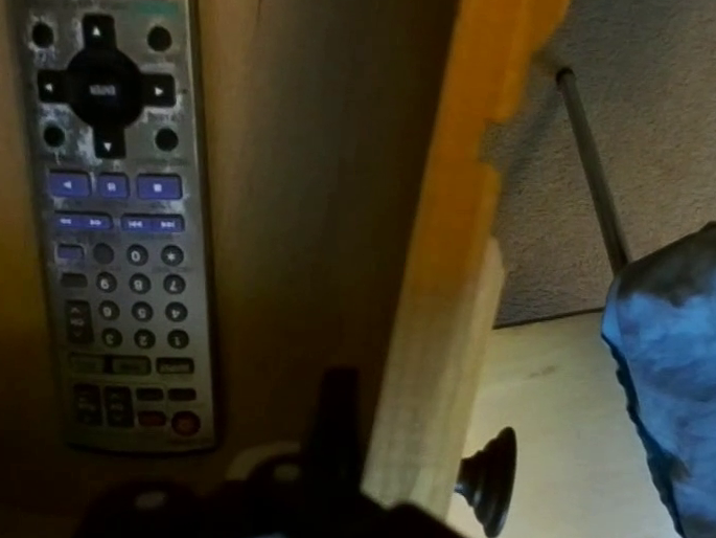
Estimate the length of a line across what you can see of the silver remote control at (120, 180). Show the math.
Real size ≈ 5.3 cm
Opposite edges: (34, 186), (204, 175)
Apparent size = √((204 − 34)² + (186 − 175)²) = 170 px
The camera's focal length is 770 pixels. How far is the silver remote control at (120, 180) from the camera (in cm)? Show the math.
Depth = focal length × real size ÷ apparent size = 770 × 5.3 ÷ 170 = 24.0 cm
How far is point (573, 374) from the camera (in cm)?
47.0
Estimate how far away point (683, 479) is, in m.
0.345
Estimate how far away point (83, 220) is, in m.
0.242
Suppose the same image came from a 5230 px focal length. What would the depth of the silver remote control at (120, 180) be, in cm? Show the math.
Depth = focal length × real size ÷ apparent size = 5230 × 5.3 ÷ 170 = 163.1 cm
